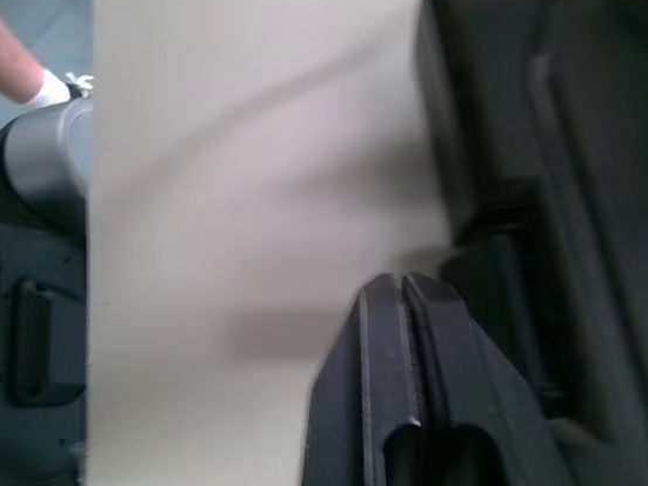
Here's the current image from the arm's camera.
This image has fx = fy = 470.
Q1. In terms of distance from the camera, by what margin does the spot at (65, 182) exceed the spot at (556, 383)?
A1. ~0.22 m.

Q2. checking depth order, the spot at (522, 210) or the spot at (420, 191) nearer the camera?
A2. The spot at (522, 210).

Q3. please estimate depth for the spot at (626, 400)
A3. ~0.08 m.

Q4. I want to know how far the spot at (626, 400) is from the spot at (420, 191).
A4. ~0.07 m.

